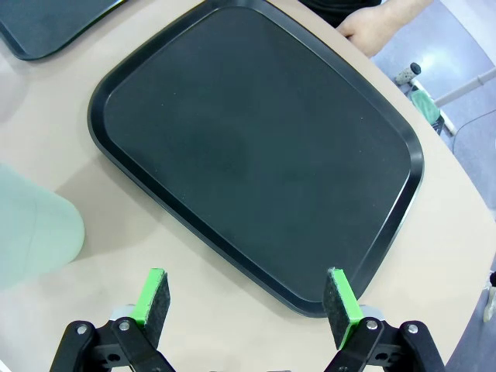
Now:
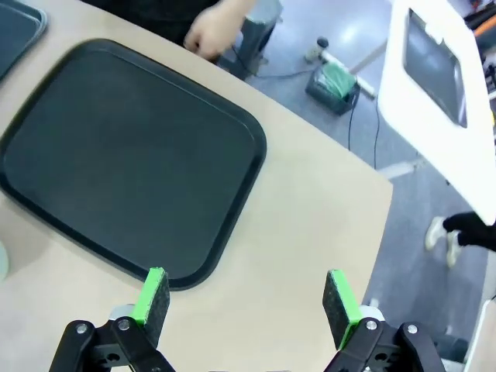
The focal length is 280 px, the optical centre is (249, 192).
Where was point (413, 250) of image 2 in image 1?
hidden
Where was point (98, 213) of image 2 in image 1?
[235, 203]
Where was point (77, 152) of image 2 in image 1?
[216, 118]
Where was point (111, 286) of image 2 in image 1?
[230, 298]
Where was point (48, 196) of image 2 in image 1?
[165, 165]
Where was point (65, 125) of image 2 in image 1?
[204, 81]
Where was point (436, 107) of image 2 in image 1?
out of view
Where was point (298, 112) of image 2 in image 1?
hidden
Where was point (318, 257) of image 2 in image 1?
[440, 296]
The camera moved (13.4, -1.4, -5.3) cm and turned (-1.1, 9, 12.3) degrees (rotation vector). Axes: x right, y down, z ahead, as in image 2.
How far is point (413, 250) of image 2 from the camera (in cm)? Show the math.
In image 1: hidden, so can't triangulate
Depth ≈ 157.3 cm
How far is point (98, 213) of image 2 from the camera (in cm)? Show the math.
In image 1: (235, 203)
Lens distortion: too large to triangulate
Depth ≈ 31.2 cm
